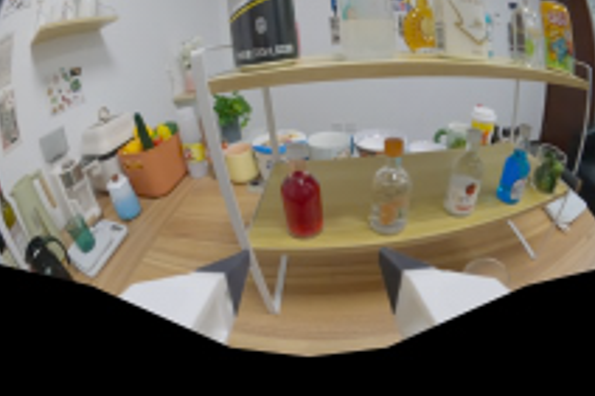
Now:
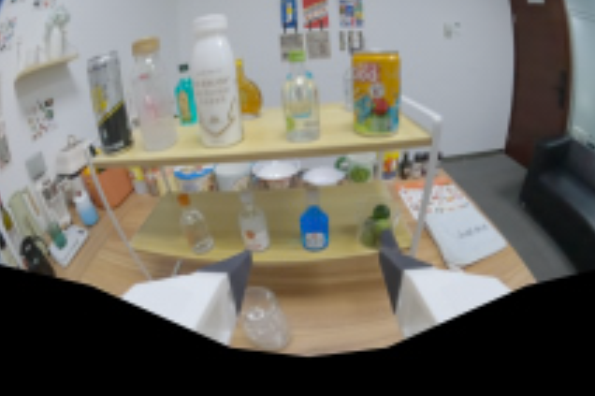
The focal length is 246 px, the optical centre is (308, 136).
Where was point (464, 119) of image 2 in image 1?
[505, 108]
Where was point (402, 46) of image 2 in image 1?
hidden
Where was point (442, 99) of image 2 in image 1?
[486, 88]
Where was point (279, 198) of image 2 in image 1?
[436, 159]
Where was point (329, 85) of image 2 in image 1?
hidden
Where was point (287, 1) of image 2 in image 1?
out of view
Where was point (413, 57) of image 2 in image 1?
hidden
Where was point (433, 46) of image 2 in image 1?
hidden
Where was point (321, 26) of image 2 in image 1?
hidden
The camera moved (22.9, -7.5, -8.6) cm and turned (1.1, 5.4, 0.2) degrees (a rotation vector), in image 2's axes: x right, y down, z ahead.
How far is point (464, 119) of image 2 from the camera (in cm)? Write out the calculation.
Same point in image 1: (505, 108)
Lens distortion: too large to triangulate
Depth ~ 221.1 cm
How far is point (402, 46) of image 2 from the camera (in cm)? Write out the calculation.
Same point in image 1: hidden, so can't triangulate
Depth ~ 195.9 cm
